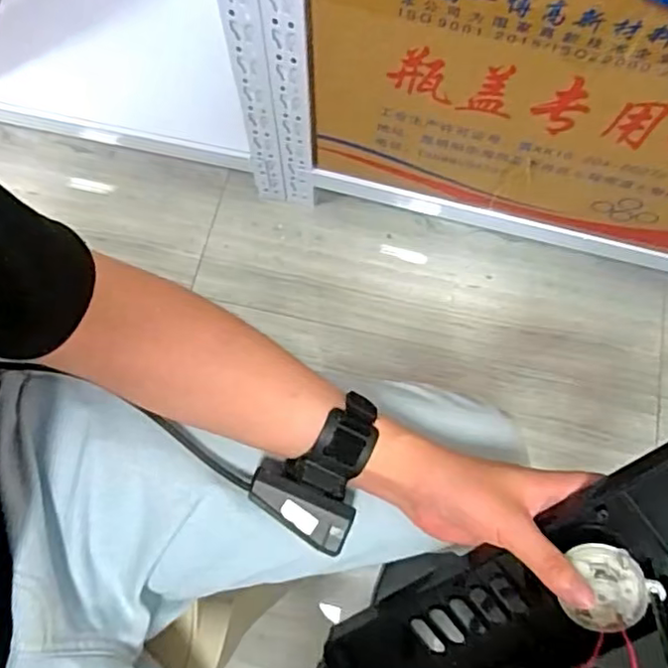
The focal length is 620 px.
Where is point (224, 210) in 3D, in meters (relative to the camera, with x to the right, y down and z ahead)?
(-0.199, -0.228, 1.106)

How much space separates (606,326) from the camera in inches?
42.41

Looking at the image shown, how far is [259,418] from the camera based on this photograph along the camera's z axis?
402mm

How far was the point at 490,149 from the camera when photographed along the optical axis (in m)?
0.79

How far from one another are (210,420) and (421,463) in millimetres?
138

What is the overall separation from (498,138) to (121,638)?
0.66m

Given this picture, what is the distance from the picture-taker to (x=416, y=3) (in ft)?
1.92

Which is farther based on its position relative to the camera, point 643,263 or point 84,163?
point 84,163

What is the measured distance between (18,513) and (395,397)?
0.26m

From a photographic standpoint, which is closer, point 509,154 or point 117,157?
point 509,154

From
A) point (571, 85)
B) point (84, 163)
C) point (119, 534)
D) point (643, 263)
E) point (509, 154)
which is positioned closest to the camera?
point (119, 534)

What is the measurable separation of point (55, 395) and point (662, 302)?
1018 mm

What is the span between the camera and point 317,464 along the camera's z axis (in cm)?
41.3

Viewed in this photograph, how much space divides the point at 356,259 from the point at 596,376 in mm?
454

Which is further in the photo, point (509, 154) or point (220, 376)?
point (509, 154)

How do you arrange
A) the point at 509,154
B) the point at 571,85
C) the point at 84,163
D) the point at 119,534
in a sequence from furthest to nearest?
the point at 84,163 > the point at 509,154 > the point at 571,85 > the point at 119,534

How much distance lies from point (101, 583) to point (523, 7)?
596 millimetres

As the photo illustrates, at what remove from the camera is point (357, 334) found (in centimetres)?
106.1

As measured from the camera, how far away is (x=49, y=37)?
3.825 ft

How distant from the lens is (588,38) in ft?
1.87

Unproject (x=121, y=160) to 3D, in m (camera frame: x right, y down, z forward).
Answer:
(-0.395, -0.326, 1.122)

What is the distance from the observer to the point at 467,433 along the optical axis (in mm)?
464

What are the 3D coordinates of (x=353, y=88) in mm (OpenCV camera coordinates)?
(24, -309, 744)
